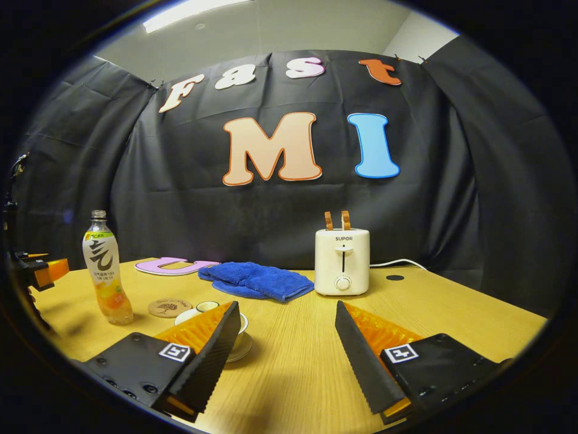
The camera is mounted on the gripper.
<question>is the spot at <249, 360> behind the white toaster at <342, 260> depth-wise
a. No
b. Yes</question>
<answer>a</answer>
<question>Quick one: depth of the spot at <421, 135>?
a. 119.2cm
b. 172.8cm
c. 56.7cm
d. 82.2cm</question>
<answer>c</answer>
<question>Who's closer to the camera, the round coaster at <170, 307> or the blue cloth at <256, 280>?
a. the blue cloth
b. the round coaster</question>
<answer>b</answer>
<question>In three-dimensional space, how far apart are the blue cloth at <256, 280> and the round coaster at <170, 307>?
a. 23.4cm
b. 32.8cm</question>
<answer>a</answer>
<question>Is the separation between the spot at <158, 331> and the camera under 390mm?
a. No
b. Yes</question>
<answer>b</answer>
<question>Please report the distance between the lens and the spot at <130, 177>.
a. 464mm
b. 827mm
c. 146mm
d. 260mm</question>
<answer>b</answer>
